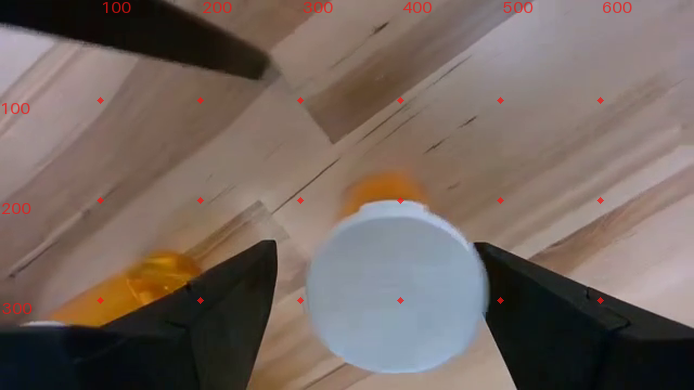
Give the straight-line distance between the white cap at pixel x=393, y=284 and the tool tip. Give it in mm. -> 20 millimeters
